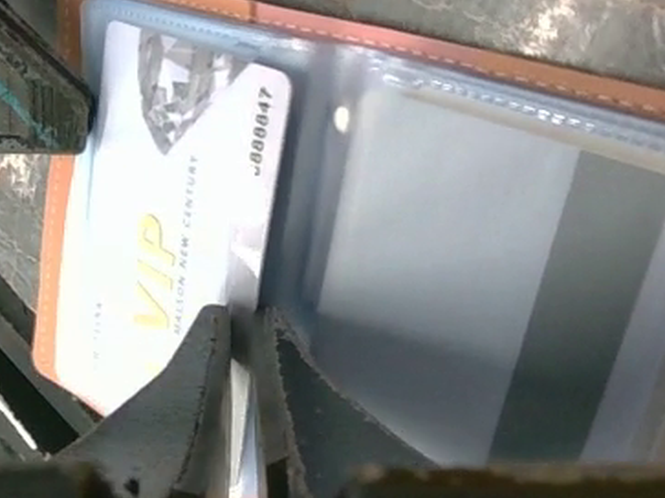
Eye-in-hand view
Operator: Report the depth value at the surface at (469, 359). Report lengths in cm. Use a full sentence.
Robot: By my estimate, the surface at (469, 359) is 12.8 centimeters from the camera.
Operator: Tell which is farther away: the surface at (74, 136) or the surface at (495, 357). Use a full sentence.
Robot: Between the surface at (74, 136) and the surface at (495, 357), the greater distance from the camera belongs to the surface at (74, 136).
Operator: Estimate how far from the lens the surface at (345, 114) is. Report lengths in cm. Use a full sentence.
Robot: Along the camera's viewing axis, the surface at (345, 114) is 13.5 centimeters out.
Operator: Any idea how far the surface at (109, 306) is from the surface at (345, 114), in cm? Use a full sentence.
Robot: The surface at (109, 306) and the surface at (345, 114) sit about 7.6 centimeters from each other.
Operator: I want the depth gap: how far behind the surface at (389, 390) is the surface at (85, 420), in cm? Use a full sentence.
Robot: Subtracting the depth of the surface at (389, 390) from that of the surface at (85, 420) gives 8.1 centimeters.
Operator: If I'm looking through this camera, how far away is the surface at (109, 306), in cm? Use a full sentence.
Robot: Looking through the camera, the surface at (109, 306) is about 17.6 centimeters away.
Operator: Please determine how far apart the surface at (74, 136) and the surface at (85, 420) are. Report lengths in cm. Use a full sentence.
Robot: A straight line from the surface at (74, 136) to the surface at (85, 420) would be 9.2 centimeters long.
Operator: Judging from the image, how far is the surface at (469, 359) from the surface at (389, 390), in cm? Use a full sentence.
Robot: Measured in 3D, the distance from the surface at (469, 359) to the surface at (389, 390) is 1.6 centimeters.
